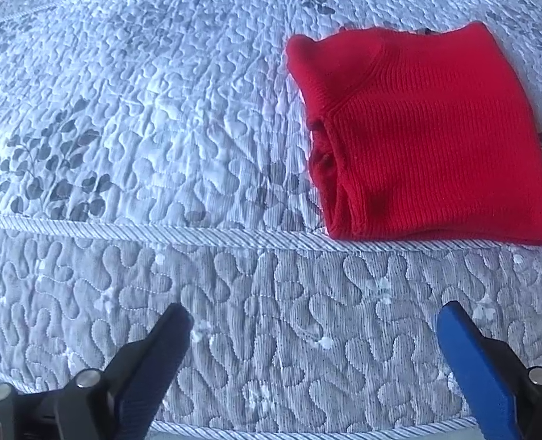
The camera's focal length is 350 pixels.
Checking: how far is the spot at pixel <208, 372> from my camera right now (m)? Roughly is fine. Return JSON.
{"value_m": 0.24}
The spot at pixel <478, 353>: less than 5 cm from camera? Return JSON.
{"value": false}
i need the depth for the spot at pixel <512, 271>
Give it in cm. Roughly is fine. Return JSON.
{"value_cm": 24}
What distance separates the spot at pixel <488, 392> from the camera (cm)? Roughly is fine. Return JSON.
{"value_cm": 6}
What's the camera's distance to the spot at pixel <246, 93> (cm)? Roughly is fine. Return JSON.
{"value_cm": 37}
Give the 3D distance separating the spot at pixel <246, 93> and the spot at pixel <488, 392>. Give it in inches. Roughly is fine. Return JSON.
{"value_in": 14}
